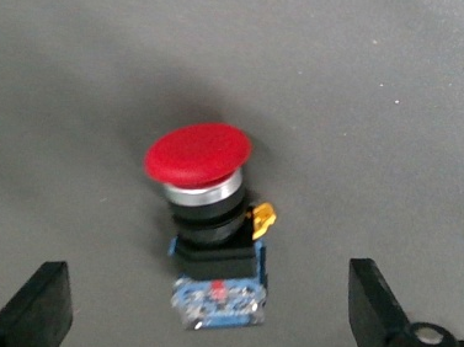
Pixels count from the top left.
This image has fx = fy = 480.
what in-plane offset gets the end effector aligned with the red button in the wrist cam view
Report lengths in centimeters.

left: 0.5, up: 4.6

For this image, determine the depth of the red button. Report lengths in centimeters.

16.9

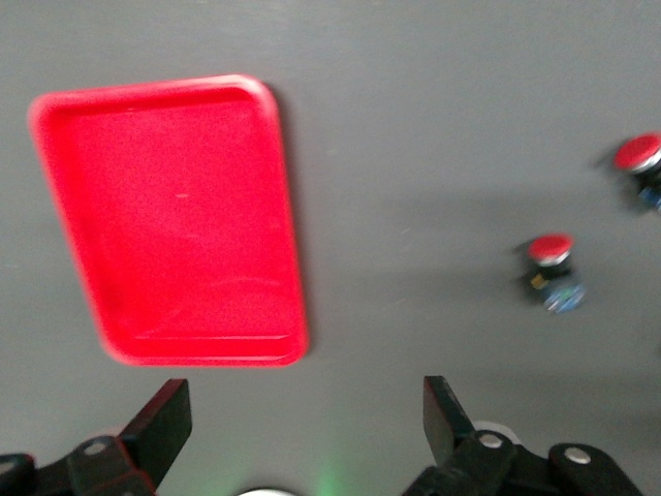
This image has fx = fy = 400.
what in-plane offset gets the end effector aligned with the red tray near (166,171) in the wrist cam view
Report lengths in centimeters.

left: 17.6, up: 12.8

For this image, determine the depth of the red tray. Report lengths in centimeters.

44.5

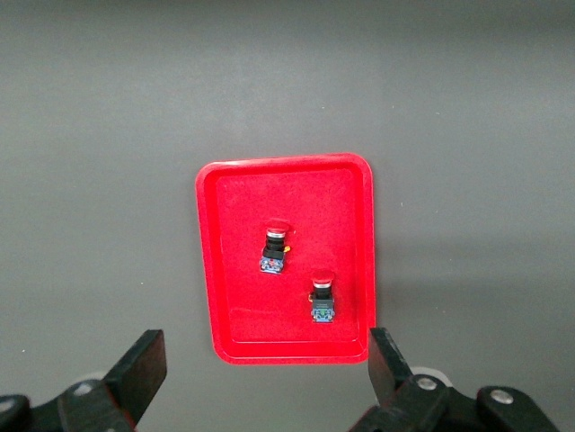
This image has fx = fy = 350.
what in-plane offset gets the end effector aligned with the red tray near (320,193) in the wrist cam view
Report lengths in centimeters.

right: 5.6, up: 6.9

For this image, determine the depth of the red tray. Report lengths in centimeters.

53.7

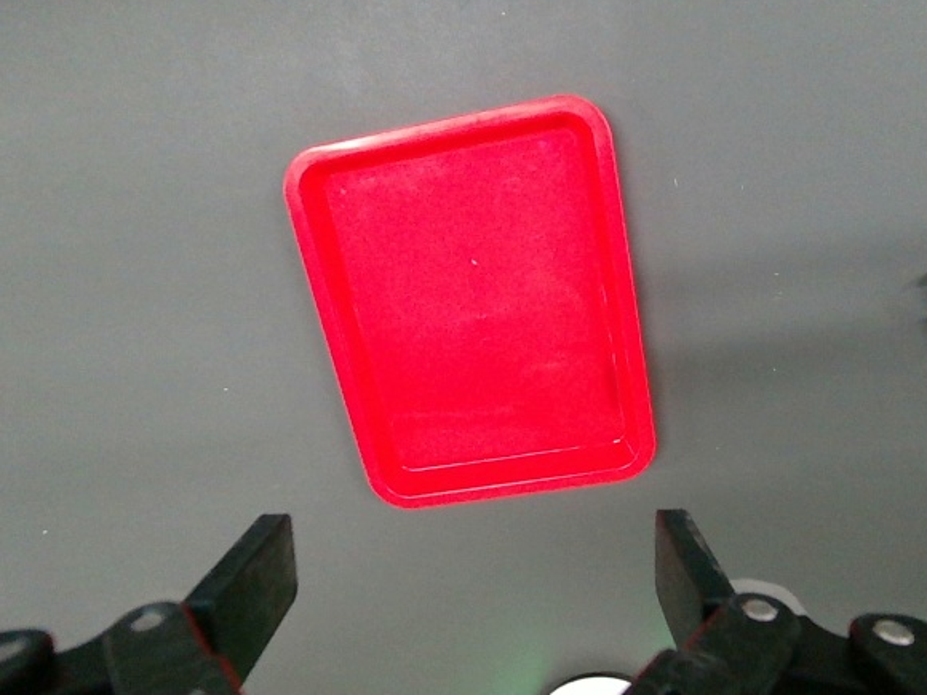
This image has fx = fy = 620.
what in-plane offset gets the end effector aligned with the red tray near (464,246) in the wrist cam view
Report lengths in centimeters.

left: 3.4, up: 9.1

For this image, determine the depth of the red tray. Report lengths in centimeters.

52.5

